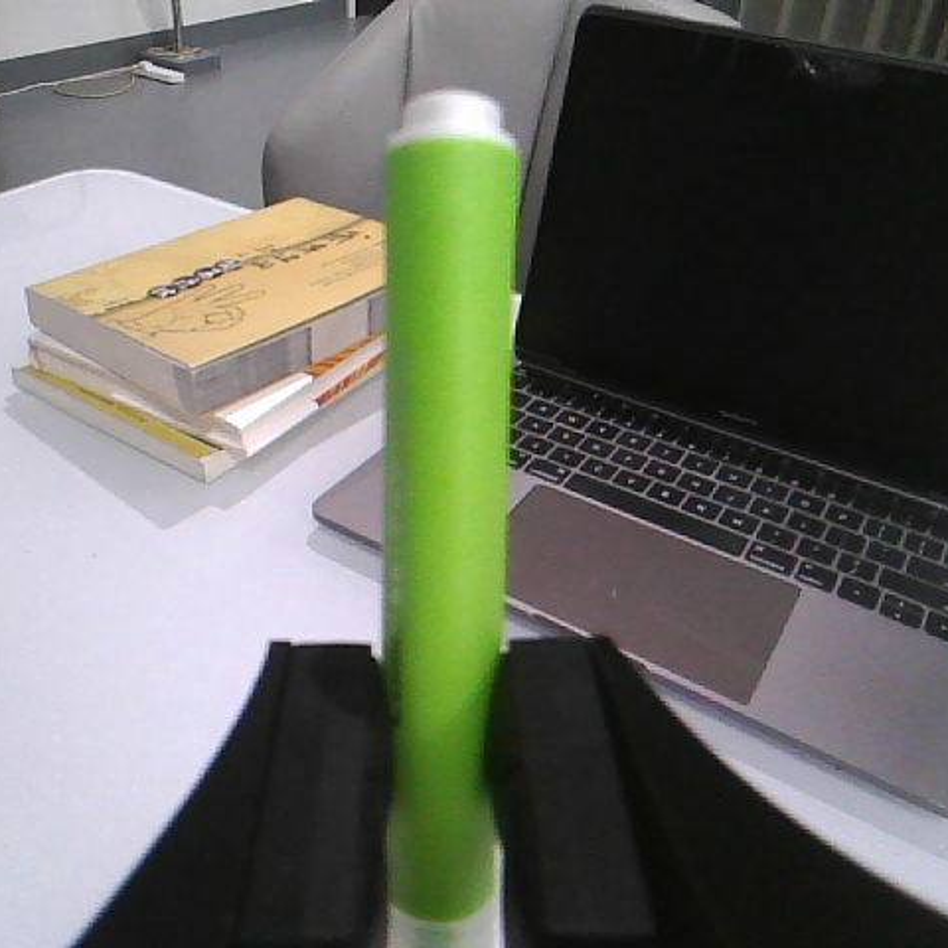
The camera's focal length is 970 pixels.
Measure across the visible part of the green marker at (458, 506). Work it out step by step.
Real span ≈ 1.3 cm
Edge pixels: (388, 506), (507, 507)
Span in the image = √((507 - 388)² + (507 - 506)²) = 119 px
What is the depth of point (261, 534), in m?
0.475
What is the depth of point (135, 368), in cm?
50.3
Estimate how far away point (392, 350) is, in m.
0.099
